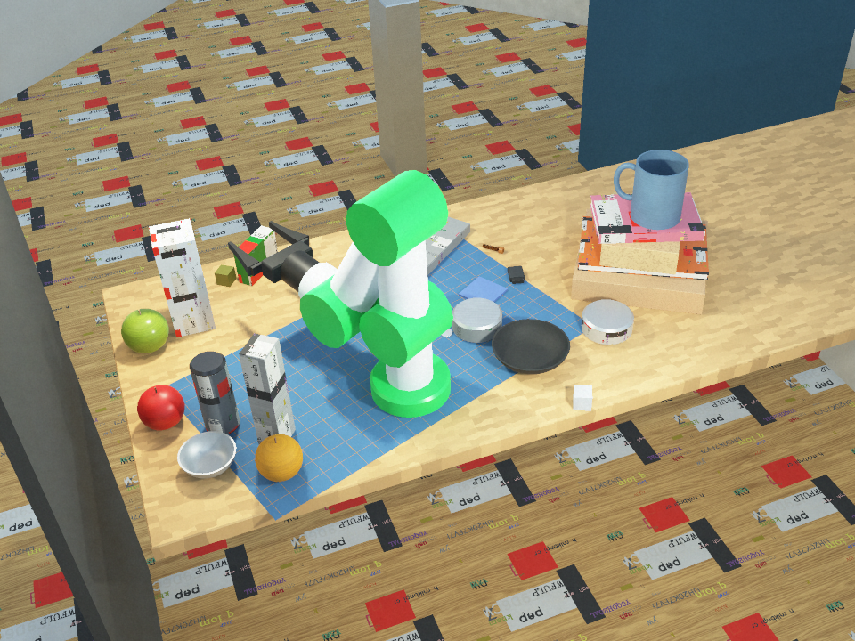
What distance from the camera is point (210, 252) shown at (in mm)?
3265

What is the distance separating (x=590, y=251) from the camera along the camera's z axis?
67.14 inches

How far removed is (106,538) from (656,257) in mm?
1052

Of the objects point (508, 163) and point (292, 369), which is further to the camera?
point (508, 163)

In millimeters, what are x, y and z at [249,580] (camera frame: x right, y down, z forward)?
(-415, 606, 2256)

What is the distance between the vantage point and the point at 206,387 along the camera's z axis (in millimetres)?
1405

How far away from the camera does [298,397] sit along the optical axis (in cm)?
153.4

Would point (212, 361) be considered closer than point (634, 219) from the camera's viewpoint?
Yes

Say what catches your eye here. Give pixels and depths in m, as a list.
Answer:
- tile (483, 289): 1.719 m
- bowl (207, 454): 1.443 m

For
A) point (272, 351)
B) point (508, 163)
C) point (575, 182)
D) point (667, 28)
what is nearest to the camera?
point (272, 351)

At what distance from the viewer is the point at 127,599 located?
171.6 centimetres

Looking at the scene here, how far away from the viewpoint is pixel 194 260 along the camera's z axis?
157.3 centimetres

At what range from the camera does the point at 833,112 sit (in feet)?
7.10

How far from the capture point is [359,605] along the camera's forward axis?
2192 mm

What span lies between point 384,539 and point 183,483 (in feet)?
3.28

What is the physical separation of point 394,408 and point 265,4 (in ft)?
12.79

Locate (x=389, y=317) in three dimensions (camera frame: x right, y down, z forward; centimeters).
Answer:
(-5.4, -0.4, 138.2)

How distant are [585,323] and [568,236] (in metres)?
0.29
